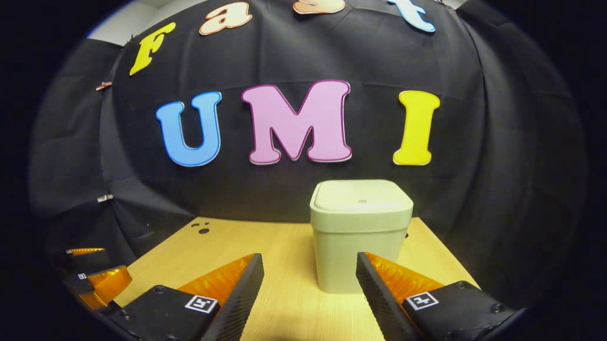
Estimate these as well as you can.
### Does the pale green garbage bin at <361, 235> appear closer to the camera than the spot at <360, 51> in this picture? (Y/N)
Y.

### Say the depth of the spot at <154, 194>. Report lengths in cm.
78.0 cm.

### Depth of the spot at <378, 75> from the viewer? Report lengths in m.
0.501 m.

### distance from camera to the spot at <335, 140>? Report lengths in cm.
60.2 cm.

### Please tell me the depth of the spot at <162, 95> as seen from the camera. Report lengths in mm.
570 mm.

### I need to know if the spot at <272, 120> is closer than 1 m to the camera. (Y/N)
Y.

